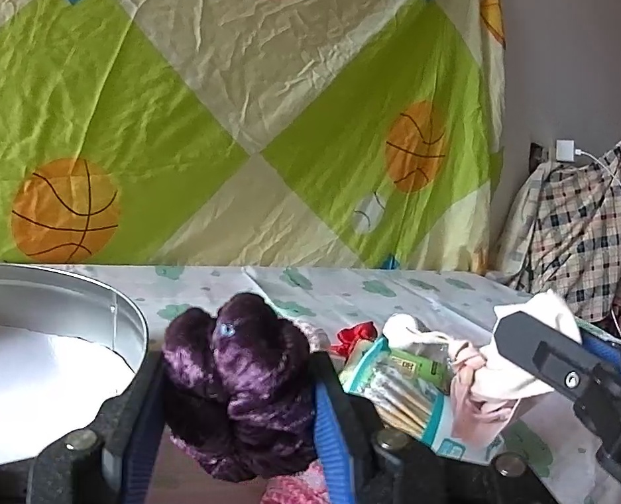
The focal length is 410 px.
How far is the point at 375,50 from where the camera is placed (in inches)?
22.66

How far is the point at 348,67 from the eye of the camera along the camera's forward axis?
1.846 feet

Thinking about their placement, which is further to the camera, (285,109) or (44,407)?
(285,109)

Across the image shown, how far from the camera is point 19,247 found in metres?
0.423

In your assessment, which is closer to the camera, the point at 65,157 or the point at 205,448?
the point at 205,448

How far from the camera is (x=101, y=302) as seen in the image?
0.264m

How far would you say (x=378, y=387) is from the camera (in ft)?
0.665

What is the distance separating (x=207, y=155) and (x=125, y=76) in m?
0.149

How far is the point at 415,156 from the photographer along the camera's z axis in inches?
26.37

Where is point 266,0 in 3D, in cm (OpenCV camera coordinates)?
(-4.6, -34.5, 47.8)

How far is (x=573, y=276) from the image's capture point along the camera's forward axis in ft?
2.482

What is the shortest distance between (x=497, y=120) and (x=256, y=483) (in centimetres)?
75.7

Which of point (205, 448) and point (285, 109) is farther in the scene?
point (285, 109)

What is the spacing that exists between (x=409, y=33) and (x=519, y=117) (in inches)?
14.55

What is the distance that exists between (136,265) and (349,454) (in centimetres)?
50.9

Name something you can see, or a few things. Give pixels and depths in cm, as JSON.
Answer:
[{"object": "purple velvet scrunchie", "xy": [239, 383], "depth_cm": 9.6}]

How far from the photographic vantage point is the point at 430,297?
0.578 m

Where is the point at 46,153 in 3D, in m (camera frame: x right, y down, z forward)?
(-0.313, -0.123, 0.402)
